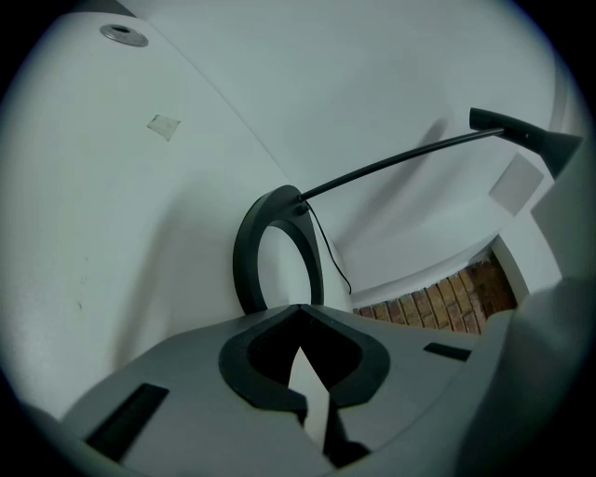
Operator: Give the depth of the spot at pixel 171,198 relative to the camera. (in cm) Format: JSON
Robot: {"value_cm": 6.8}
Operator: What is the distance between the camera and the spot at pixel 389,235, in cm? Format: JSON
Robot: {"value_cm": 41.1}
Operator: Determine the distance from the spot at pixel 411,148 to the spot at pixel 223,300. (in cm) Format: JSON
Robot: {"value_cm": 37.5}
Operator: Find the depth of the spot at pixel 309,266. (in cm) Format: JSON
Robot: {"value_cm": 18.1}
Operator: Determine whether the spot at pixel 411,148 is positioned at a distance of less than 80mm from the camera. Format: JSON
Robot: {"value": false}
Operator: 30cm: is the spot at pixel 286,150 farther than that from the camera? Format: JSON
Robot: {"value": false}
